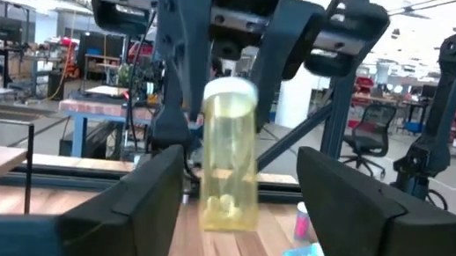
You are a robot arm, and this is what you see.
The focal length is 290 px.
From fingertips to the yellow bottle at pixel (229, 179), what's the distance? roughly 0.5 inches
